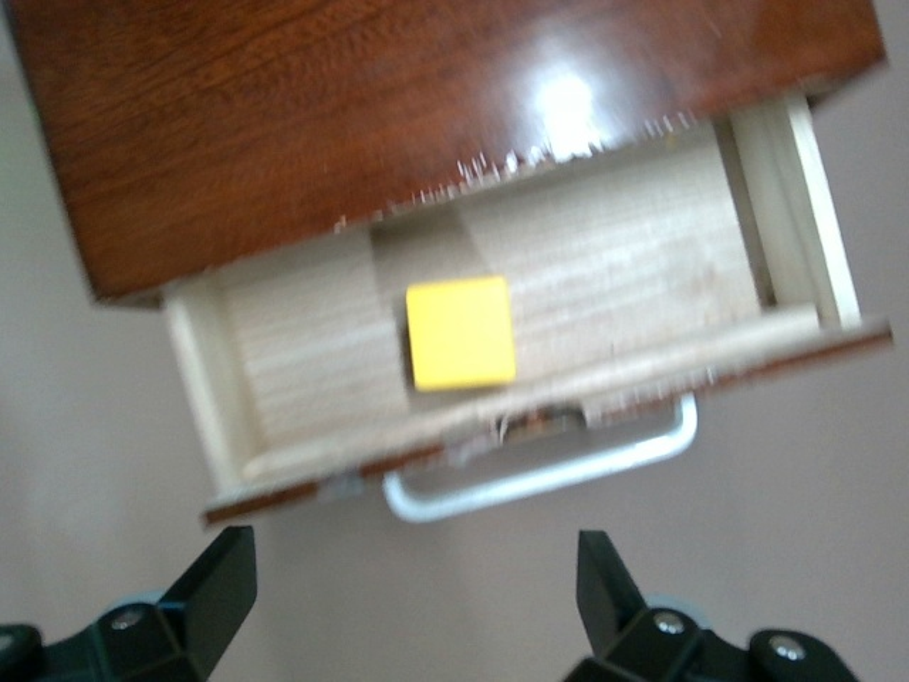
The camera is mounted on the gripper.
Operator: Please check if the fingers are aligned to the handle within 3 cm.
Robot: No.
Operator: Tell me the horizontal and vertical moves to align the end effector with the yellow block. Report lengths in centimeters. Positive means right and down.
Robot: [+1.2, -5.9]
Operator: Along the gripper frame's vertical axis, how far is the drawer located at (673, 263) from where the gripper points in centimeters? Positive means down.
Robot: -8.7
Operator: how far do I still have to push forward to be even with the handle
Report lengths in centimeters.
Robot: 12.2
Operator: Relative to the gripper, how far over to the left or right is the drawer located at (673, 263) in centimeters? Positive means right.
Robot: +13.4
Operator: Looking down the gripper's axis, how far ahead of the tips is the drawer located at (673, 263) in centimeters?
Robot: 15.6
